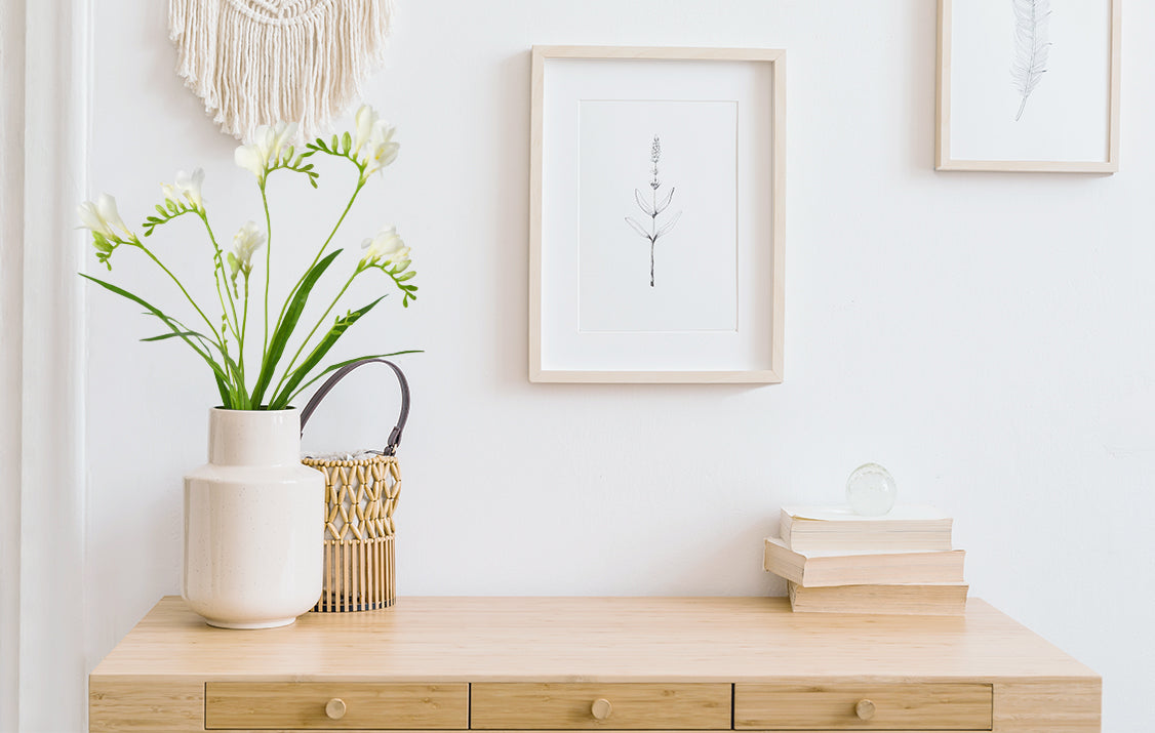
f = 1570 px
Depth reading at the white vase at [254, 523]? Write numbers in words. one hundred sixty-three centimetres
How far back from the lens is the spot at pixel [77, 322]? Write numbers in words. one hundred eighty-one centimetres
Say how far the woven rattan basket at [358, 512] is from the book with white pages at [863, 565]. Write numbers in words. fifty-seven centimetres
Depth reading at the book with white pages at [863, 565]? Write numbers in words. one hundred seventy-five centimetres
